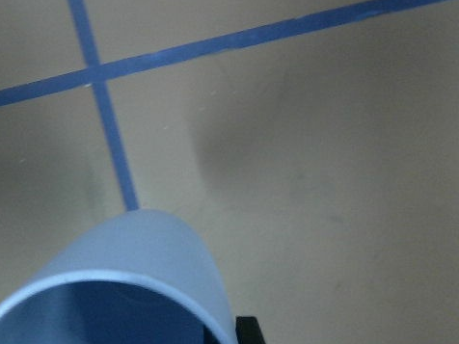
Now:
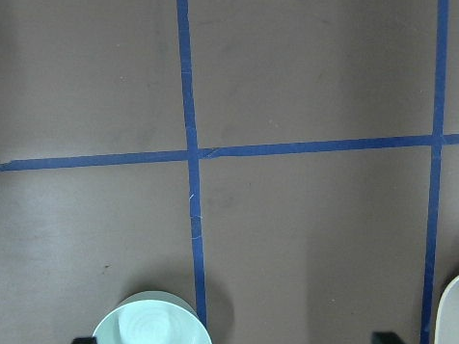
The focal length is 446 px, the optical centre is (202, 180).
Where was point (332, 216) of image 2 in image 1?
out of view
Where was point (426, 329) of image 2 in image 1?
out of view
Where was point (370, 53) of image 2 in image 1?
[405, 252]
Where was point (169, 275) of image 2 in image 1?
out of view
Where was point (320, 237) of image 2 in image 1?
out of view
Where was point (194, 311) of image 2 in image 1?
out of view
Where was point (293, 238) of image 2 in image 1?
out of view
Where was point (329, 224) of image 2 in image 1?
out of view
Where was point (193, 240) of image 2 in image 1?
out of view
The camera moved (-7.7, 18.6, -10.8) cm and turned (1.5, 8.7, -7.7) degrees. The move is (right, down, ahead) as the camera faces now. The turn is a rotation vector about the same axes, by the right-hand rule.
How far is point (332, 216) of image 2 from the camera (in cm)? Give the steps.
In image 1: out of view, so can't triangulate
Depth ≈ 44.4 cm
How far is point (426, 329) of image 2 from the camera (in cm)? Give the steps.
In image 1: out of view, so can't triangulate
Depth ≈ 47.2 cm
